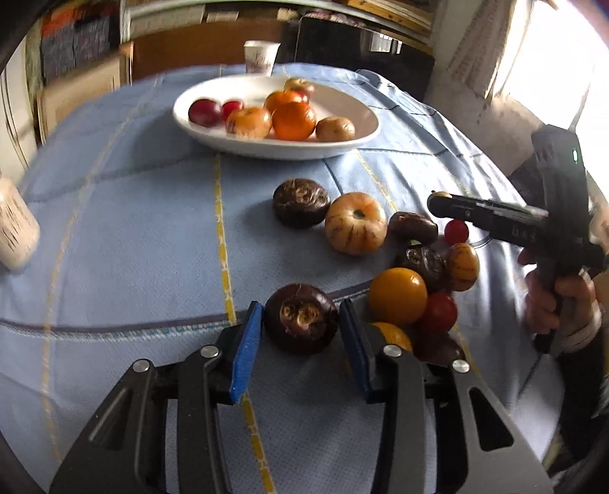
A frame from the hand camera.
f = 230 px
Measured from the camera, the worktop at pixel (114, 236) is 143 mm away.
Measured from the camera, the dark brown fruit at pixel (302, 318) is 116 mm away.
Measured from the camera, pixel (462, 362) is 62 mm away.
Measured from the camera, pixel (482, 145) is 1049 mm away.
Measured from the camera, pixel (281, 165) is 216 mm away.
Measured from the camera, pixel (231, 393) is 61 mm away.
